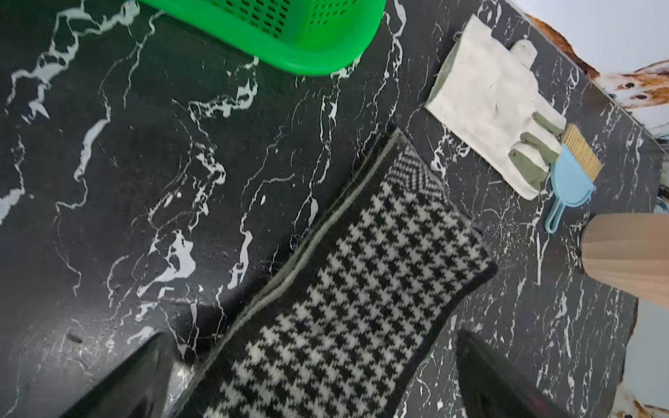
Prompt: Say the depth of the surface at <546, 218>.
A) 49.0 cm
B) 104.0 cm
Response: A)

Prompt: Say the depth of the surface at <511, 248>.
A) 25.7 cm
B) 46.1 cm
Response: B)

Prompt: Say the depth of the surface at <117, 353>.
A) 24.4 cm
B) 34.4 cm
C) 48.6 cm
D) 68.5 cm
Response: A)

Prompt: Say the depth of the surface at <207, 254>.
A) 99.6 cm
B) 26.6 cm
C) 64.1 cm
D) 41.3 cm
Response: B)

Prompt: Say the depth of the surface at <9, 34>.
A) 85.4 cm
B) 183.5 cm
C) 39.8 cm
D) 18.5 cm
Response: D)

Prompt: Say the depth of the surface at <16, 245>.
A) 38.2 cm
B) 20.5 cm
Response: B)

